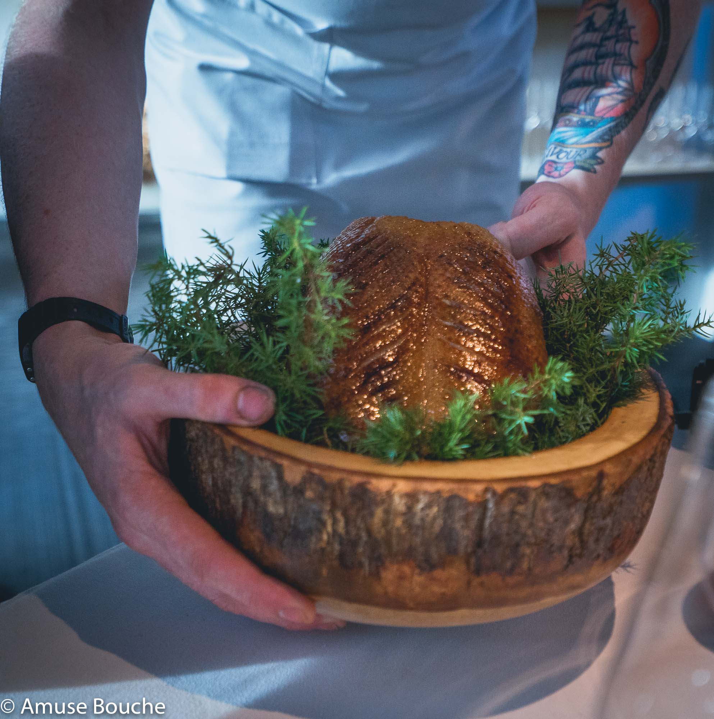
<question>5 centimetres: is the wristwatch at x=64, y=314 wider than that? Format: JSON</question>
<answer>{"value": true}</answer>
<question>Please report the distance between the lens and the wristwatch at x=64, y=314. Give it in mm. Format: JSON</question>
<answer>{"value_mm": 636}</answer>
